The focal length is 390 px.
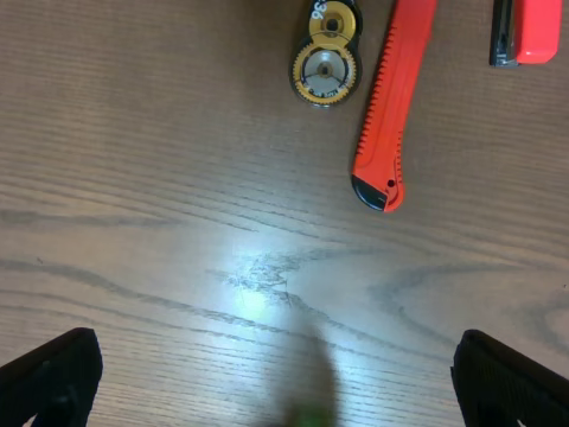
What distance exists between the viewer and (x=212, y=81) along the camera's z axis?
263 mm

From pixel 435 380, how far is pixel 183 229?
229 millimetres

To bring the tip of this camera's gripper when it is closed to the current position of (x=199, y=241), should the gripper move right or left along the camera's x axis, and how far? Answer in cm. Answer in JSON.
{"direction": "left", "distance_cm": 6.0}

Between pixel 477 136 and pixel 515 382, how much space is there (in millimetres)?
228

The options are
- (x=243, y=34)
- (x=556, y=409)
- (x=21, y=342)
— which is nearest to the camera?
(x=556, y=409)

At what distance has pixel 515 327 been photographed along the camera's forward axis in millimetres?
293

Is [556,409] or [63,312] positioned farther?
[63,312]

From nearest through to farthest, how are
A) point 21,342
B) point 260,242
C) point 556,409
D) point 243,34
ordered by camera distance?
point 556,409
point 243,34
point 260,242
point 21,342

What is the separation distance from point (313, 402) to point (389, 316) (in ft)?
0.315

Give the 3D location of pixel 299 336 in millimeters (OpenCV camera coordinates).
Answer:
(11, 96, 301)

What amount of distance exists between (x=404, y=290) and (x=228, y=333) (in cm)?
14.0

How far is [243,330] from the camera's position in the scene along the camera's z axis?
30.1 cm

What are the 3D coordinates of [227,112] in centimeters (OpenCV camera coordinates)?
(-4.0, -7.0, 26.7)

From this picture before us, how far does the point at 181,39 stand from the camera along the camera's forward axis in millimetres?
258

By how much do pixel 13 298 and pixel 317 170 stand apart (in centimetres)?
26.4

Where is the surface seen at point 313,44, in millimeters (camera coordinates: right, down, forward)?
(18, -107, 244)

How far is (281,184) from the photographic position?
27.6 centimetres

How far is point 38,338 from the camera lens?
309 mm

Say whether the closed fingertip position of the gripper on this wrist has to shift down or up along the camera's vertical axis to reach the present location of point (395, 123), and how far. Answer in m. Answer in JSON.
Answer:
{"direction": "up", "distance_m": 0.092}

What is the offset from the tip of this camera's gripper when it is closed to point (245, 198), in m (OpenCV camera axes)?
(-0.024, -0.045, 0.184)

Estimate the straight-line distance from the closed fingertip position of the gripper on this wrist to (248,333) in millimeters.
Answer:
217

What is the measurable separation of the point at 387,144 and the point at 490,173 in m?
0.079

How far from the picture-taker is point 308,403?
31.3cm

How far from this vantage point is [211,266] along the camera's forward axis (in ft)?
0.954

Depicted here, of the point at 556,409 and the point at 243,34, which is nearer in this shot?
the point at 556,409

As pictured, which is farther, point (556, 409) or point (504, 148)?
point (504, 148)

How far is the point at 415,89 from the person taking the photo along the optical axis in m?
0.260
